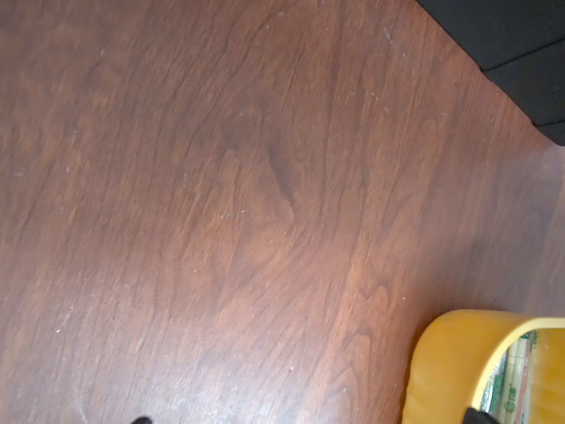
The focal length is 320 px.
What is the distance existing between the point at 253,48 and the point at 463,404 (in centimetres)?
21.3

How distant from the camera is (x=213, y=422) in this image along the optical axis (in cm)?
17.8

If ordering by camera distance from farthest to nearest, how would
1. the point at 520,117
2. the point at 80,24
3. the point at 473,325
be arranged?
the point at 520,117, the point at 473,325, the point at 80,24

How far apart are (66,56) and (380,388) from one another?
0.25m

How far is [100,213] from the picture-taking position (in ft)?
0.53

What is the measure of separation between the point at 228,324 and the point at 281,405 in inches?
2.39

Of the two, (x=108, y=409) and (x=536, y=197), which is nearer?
(x=108, y=409)

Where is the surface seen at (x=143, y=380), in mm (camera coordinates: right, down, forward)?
(-70, 82, 167)

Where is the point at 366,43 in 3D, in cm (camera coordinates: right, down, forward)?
(5.3, -9.6, 20.1)

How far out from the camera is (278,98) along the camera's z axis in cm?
18.5

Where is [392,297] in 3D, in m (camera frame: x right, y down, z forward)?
(0.077, 0.056, 0.212)

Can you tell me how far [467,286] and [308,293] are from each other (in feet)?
0.44

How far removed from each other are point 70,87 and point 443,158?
21.8 centimetres

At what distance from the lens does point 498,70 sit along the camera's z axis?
0.22 metres

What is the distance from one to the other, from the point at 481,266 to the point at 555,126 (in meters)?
0.12

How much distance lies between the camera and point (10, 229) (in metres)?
0.15

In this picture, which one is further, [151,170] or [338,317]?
[338,317]

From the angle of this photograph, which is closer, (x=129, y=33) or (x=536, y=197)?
(x=129, y=33)

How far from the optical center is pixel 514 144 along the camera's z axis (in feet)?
0.80

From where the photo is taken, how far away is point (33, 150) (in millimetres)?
153

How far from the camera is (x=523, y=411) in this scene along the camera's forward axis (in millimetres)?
229

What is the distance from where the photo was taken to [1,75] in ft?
0.49

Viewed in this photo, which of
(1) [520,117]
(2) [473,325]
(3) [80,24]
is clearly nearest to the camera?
(3) [80,24]
